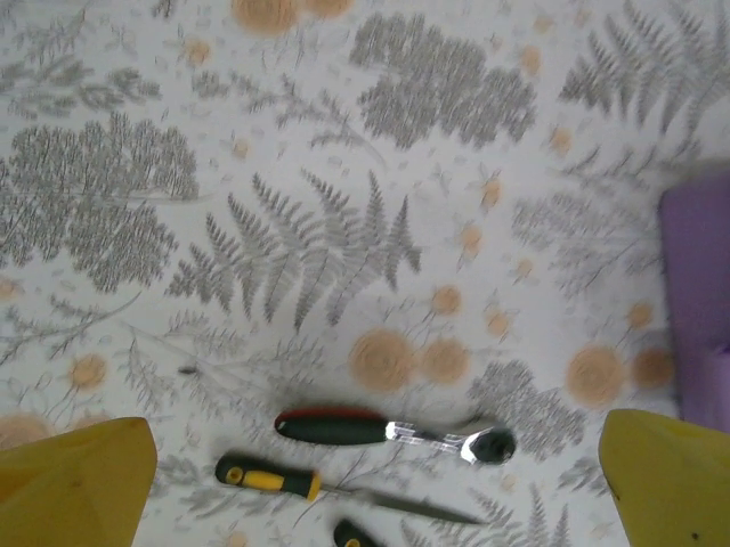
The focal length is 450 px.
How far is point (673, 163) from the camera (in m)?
0.313
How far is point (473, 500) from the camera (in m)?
0.286
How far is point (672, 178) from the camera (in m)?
0.312
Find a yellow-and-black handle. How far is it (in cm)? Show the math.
Location: (236, 470)
Opposite edges: (215, 465), (319, 486)
Apparent span = √((319 − 215)² + (486 − 465)²) = 106 px
True span ≈ 6.2 cm
Depth = focal length × true span ÷ apparent span = 450 × 6.2 ÷ 106 = 26.3 cm
